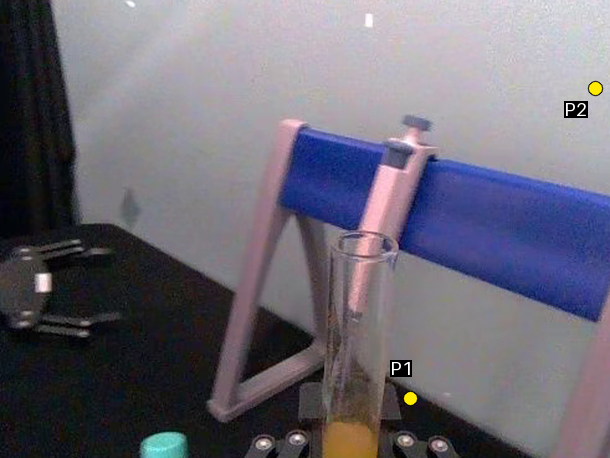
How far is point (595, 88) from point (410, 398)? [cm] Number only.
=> 33.4
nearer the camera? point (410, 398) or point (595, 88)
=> point (595, 88)
